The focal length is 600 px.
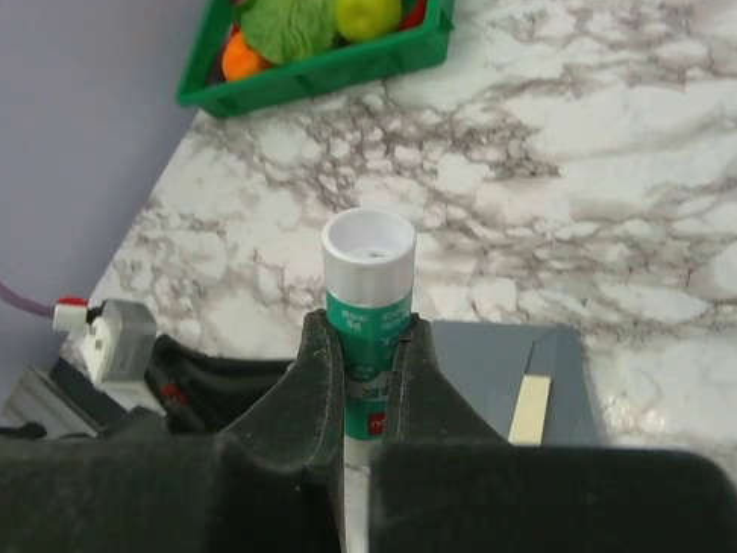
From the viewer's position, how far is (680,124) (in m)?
0.463

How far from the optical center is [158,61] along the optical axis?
816 millimetres

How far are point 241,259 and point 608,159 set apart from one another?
0.401m

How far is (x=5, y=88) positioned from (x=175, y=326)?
33.8 centimetres

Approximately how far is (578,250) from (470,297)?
0.318 ft

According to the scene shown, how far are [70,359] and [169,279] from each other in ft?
0.586

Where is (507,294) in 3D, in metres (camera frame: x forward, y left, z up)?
(0.488, -0.115, -0.015)

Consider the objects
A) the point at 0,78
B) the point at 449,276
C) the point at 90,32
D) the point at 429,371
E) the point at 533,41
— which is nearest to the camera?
the point at 429,371

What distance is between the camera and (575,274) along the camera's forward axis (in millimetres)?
463

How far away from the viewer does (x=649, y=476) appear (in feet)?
0.106

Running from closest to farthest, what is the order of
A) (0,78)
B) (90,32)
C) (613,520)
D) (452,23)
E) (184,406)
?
(613,520), (184,406), (452,23), (0,78), (90,32)

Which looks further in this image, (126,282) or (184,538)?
(126,282)

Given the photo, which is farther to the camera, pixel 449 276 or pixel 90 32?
pixel 90 32

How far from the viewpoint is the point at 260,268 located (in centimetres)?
65.5

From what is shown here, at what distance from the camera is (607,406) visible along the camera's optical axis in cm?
41.4

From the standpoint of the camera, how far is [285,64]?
2.180 feet

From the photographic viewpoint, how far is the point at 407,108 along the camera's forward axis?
2.068 ft

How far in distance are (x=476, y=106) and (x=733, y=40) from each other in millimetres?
228

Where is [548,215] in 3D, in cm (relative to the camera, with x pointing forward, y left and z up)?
(49.5, -15.2, 5.1)

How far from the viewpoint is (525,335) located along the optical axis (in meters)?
0.465

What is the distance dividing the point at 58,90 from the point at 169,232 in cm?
21.7

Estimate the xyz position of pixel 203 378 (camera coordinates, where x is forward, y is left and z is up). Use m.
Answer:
(0.416, 0.112, -0.069)

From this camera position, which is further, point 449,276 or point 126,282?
point 126,282
